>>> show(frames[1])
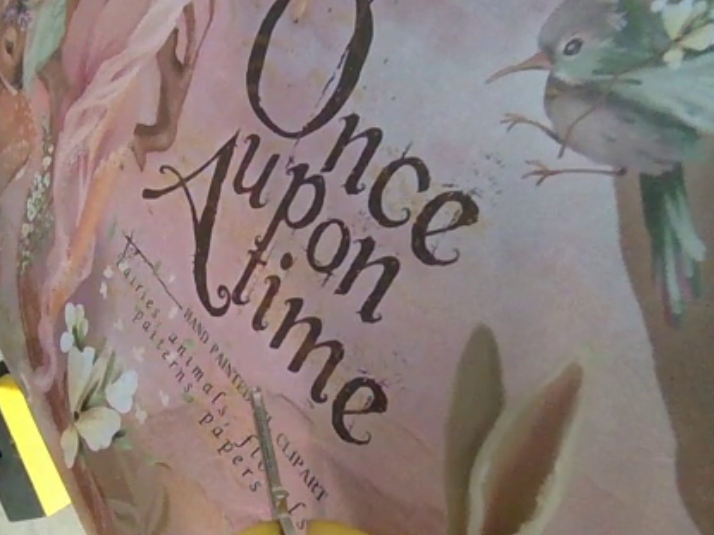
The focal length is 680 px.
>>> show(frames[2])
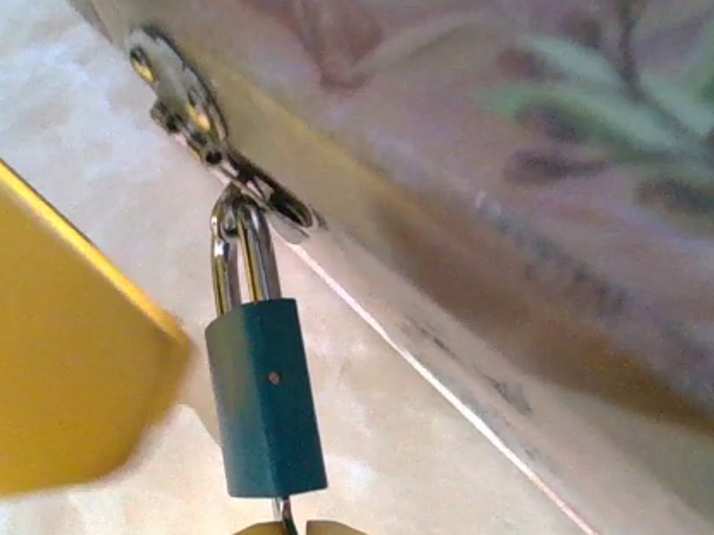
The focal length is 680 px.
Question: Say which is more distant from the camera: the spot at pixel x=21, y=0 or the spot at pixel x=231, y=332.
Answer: spot at pixel x=21, y=0

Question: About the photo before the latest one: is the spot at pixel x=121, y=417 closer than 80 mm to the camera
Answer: no

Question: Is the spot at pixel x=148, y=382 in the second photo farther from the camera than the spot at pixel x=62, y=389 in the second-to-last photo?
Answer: no

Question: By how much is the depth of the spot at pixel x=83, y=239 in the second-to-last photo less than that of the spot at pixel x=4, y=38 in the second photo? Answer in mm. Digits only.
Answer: 132

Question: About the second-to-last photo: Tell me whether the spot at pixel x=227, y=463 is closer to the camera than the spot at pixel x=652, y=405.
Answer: no

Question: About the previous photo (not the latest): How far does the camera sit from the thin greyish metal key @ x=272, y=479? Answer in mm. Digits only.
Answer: 113

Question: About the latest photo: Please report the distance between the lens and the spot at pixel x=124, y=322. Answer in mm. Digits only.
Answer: 61

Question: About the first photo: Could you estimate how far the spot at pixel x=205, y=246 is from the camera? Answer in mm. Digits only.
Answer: 130

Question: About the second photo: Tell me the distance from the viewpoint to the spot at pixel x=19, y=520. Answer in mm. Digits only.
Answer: 148

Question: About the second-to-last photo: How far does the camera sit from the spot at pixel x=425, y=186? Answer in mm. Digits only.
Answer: 102

